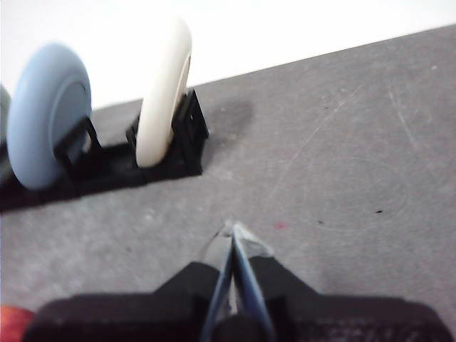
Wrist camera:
Which direction along the image's vertical axis must the gripper shift to point at the blue plate at [51, 99]?
up
pointing at the apple: required horizontal and vertical move
17 centimetres left; 13 centimetres down
With 10 centimetres more along my pointing direction, would I still be short of the apple?
nope
Which way to the blue plate at [51, 99] from the tool tip, left or right?
left
